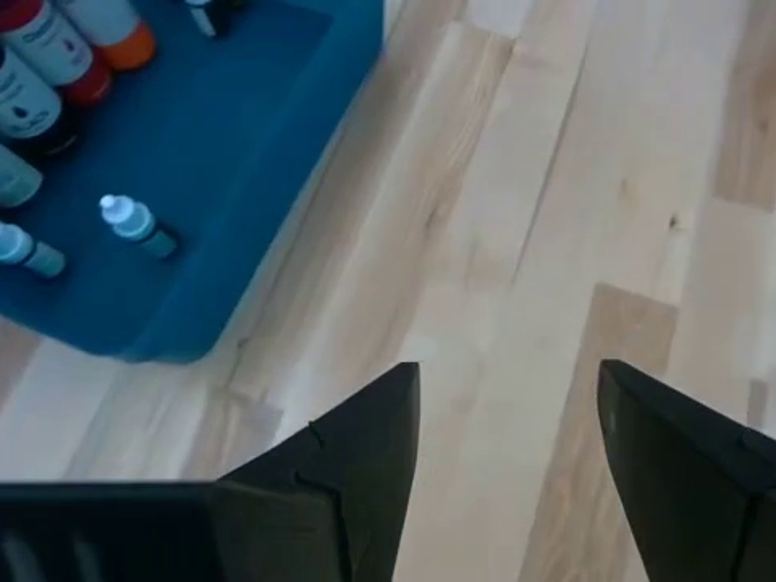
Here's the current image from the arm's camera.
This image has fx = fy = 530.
the tiny white-capped bottle @ [133, 223] horizontal side vs hand = left
the tiny white-capped bottle @ [133, 223] depth (centimetres) = 24.7
the orange-capped food coloring bottle @ [112, 23] side-to-side offset from the jaws (centimetres; positive means right) = -20.8
the orange-capped food coloring bottle @ [112, 23] approach depth from the gripper tips (centimetres) = 22.5
